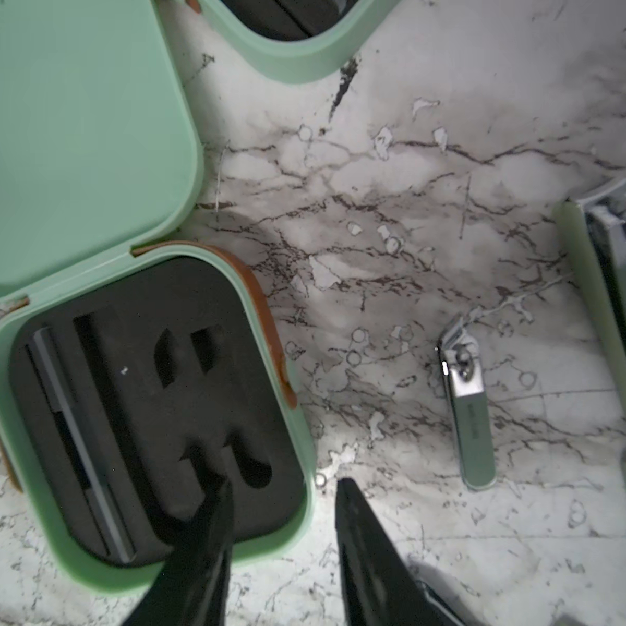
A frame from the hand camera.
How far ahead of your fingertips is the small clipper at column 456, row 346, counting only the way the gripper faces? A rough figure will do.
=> approx. 4 cm
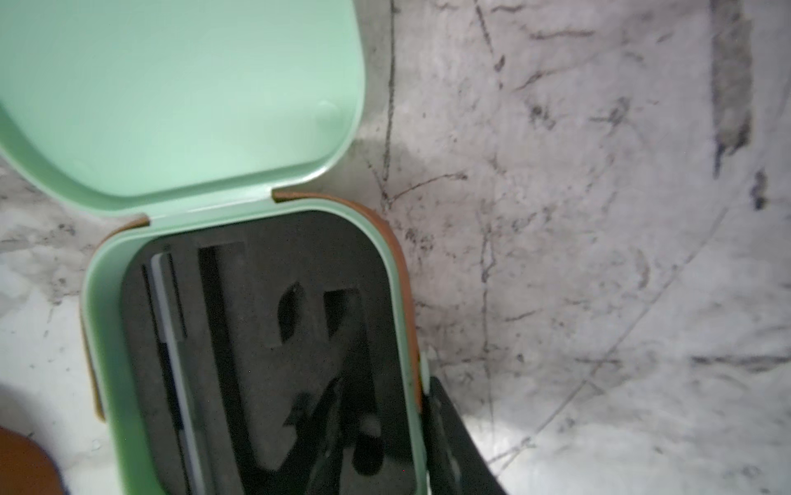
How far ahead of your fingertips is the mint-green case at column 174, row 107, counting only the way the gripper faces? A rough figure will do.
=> approx. 3 cm
